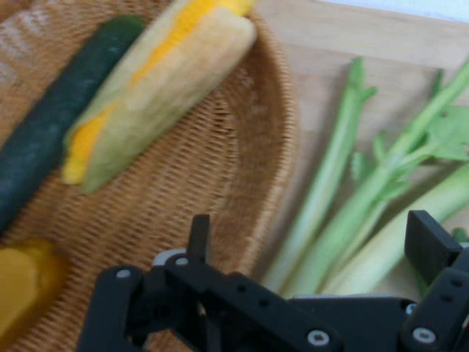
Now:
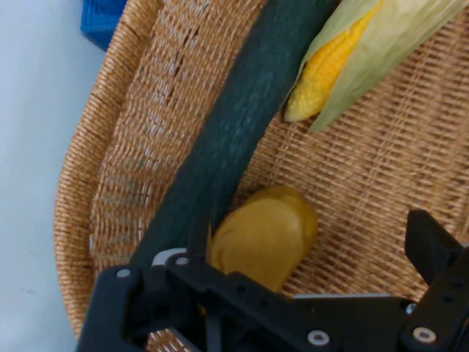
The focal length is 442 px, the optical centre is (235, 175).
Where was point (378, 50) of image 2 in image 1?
[117, 136]
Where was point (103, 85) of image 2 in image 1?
out of view
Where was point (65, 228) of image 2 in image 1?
out of view
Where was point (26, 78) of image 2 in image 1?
out of view
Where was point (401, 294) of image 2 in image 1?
hidden
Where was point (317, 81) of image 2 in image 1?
[78, 154]
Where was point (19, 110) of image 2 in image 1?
out of view
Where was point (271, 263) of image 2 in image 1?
[1, 307]
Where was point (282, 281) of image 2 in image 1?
[11, 323]
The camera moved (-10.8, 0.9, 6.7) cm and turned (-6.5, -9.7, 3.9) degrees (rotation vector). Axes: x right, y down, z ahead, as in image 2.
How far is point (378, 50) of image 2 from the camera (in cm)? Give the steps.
Match in image 1: (117, 136)
Lens distortion: small
With the camera's turn undone = (117, 136) rotated by (6.5, 9.7, -3.9) degrees = (189, 92)
Shift in x = 189 - 378 = -189 px
Pixels from centre = 189 - 235 = -46 px
Depth = (focal length * move right - pixels from centre * move ahead) / shift = (442 * (-10.8) - (-46) * 6.7) / (-189) = (-4773.6 - (-308.2)) / (-189) = -4465.4 / (-189) = 23.6 cm
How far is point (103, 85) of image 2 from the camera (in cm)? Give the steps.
Match in image 1: out of view, so can't triangulate
Estimated depth ~ 26.2 cm
